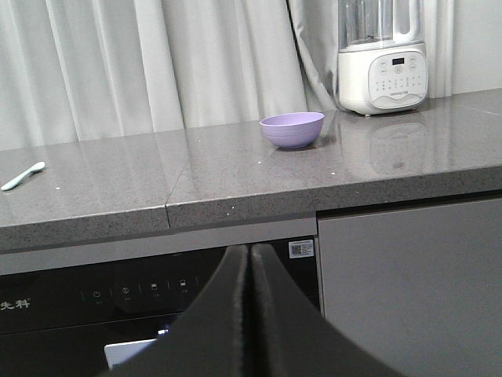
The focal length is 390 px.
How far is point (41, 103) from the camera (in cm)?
118.1
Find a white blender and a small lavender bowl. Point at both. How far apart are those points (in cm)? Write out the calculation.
White blender: at (382, 66), depth ≈ 95.6 cm
Small lavender bowl: at (293, 129), depth ≈ 76.3 cm
Difference in the image plane ≈ 29.3 cm
Depth difference = 95.6 - 76.3 = 19.3 cm
Distance = √(difference in the image plane² + depth difference²) = √(29.3² + 19.3²) = 35.1 cm
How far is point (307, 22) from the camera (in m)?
1.142
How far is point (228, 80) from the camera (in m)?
1.176
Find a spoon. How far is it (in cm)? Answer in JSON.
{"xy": [39, 166], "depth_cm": 89.3}
